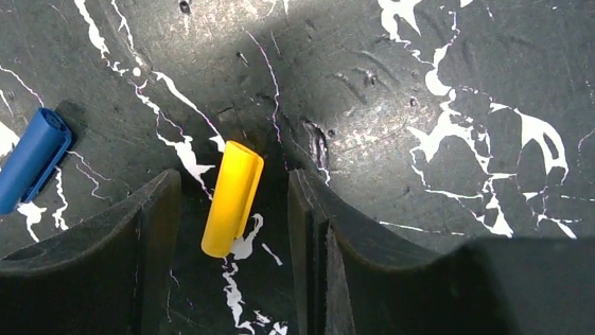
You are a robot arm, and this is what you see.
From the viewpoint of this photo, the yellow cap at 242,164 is 14.2 centimeters away.
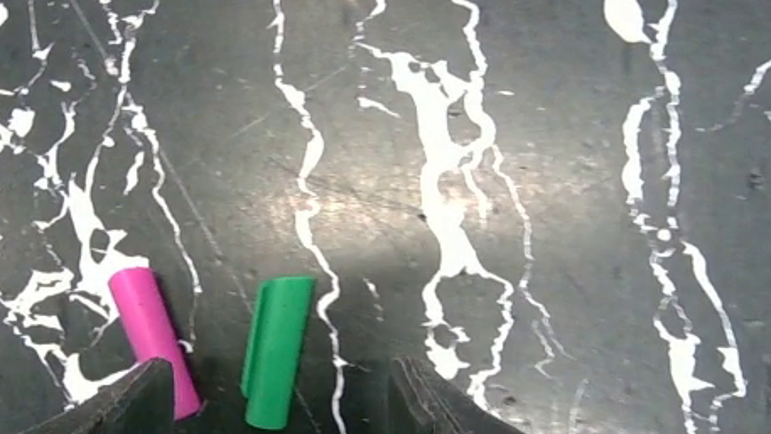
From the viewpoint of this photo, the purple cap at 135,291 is 17.4 centimeters away.
